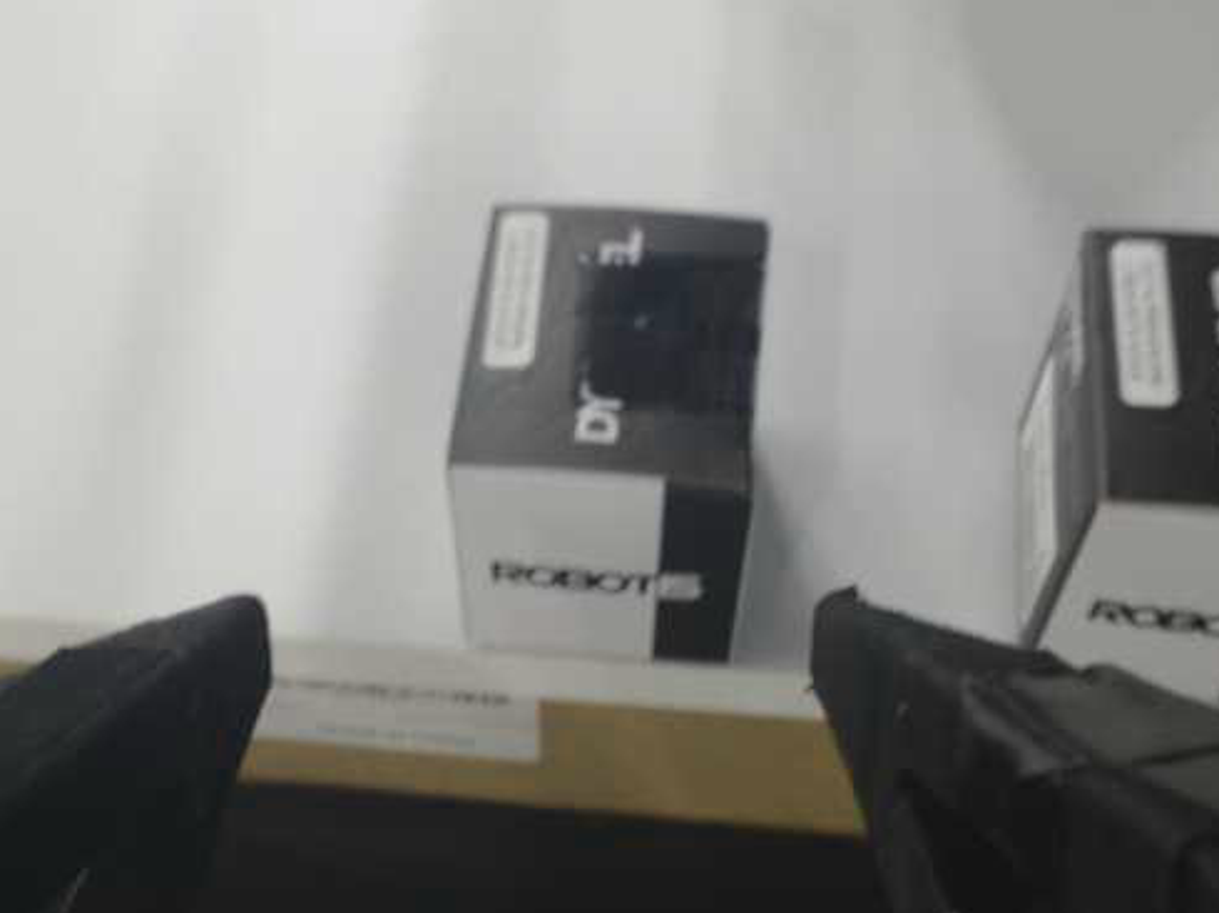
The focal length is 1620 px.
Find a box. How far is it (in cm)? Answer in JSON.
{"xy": [598, 463], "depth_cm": 24.7}
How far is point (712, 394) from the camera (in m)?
0.25
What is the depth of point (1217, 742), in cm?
10.5
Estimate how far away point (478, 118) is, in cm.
36.8
